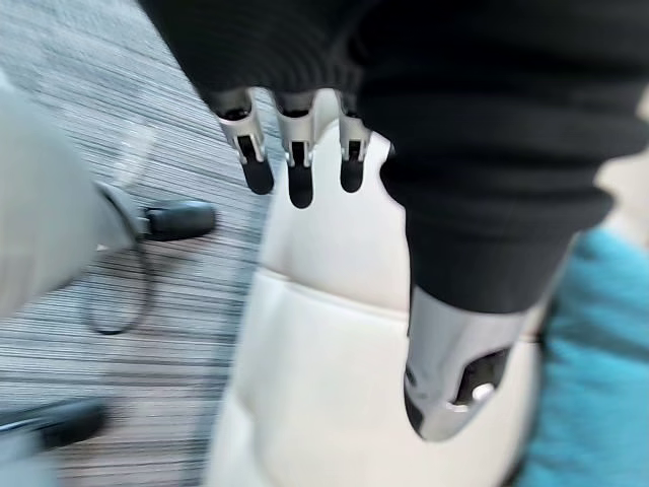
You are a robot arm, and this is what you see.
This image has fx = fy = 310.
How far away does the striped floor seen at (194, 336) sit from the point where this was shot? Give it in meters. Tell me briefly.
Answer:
It's roughly 0.553 m from the lens.
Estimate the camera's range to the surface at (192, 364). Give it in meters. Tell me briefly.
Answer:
0.555 m or so.
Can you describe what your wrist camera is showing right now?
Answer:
My dark gripper with silver, black-tipped fingers reaches down over a cream padded surface with seams. A bright teal, soft-looking item lies on the right, and a grey streaked floor is on the left. Some pale rounded objects with black parts are at the left edge, and the picture is somewhat blurry.
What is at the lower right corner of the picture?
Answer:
A teal piece of fabric.
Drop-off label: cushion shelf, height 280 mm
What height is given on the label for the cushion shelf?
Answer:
The label gives a height of 280 mm.
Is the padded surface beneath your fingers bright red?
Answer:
No, the padded surface is cream or off-white.
